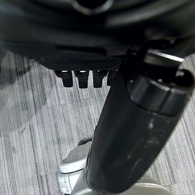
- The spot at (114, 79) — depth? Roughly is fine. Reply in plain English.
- The spot at (114, 79) sits 7 centimetres from the camera.
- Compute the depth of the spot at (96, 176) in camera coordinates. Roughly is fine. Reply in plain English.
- The depth of the spot at (96, 176) is 8 centimetres.
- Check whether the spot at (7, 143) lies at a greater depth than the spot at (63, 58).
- yes
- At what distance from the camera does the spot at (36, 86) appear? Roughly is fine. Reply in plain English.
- The estimated depth of the spot at (36, 86) from the camera is 64 centimetres.
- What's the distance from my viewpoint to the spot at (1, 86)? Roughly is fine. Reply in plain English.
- The depth of the spot at (1, 86) is 62 centimetres.
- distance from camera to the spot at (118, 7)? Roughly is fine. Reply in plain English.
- Along the camera's viewing axis, the spot at (118, 7) is 4 centimetres out.
